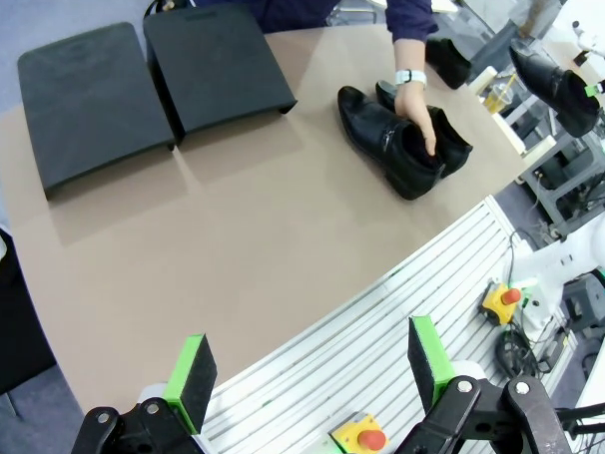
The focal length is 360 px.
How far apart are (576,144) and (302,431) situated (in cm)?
297.8

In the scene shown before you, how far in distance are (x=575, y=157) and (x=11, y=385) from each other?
11.361 ft

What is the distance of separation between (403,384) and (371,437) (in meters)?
0.18

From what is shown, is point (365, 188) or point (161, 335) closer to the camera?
point (161, 335)

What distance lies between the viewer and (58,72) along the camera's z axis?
439mm

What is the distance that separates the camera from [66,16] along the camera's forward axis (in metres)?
1.65

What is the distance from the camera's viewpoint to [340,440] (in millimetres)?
546

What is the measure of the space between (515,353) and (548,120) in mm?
3268

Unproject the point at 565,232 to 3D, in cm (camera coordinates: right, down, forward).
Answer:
(194.9, 3.7, 219.4)

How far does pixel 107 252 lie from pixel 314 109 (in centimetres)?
48.1

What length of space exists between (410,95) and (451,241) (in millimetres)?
414

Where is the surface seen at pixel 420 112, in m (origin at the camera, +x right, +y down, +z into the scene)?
(0.222, -0.217, 0.636)

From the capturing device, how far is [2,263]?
2.600 feet

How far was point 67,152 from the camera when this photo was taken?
1.418ft

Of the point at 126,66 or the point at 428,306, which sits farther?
the point at 428,306

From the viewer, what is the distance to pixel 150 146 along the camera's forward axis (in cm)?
49.1

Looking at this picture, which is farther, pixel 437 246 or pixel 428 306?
pixel 437 246

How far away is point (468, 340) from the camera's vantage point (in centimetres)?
77.7

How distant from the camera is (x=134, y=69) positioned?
1.631 ft

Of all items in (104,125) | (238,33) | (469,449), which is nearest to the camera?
(104,125)

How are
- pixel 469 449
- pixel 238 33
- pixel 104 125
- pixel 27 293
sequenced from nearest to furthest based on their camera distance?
pixel 104 125 < pixel 238 33 < pixel 469 449 < pixel 27 293

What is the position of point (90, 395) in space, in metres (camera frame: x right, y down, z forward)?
(-0.280, 0.220, 0.383)

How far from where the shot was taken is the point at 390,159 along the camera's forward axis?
0.66 meters
